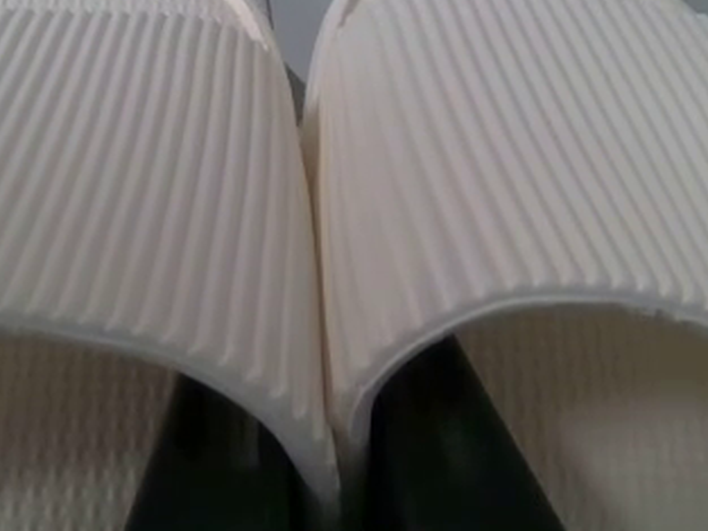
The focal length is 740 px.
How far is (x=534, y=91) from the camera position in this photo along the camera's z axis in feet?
0.385

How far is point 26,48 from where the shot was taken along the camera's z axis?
11.5 cm

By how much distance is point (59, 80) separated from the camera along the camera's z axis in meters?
0.108

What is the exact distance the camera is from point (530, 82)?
0.120 m
